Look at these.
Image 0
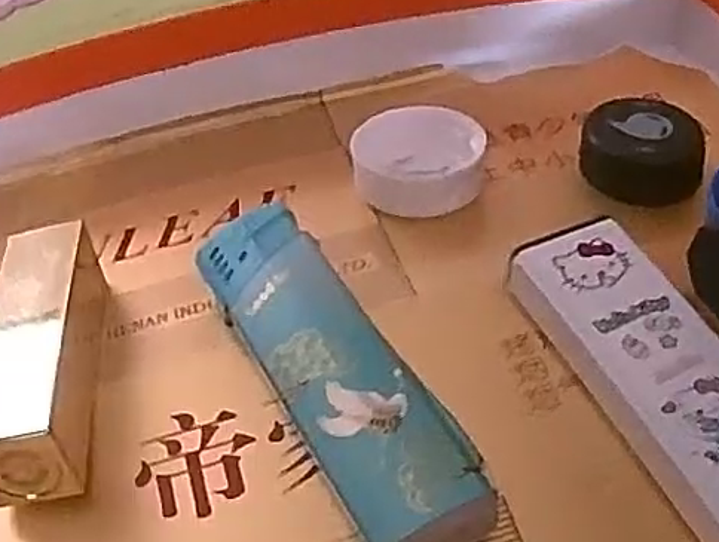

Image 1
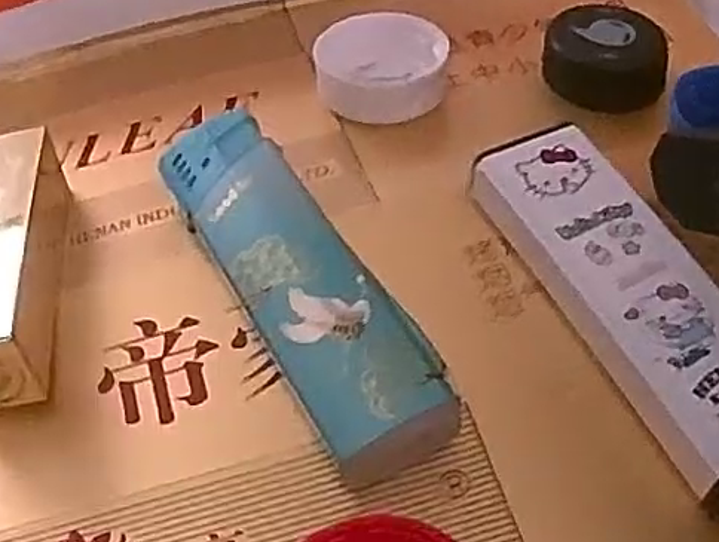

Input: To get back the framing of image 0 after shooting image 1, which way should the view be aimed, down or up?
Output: up
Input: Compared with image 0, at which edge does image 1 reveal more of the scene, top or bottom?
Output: bottom
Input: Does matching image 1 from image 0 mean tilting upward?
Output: no
